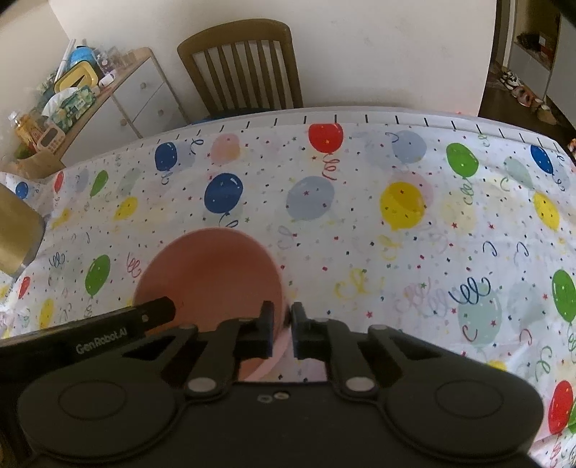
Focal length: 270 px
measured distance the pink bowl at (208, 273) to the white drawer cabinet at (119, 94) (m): 0.834
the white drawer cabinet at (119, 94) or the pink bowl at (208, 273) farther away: white drawer cabinet
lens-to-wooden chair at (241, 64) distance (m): 0.799
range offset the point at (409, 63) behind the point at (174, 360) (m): 0.670
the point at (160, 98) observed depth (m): 0.847
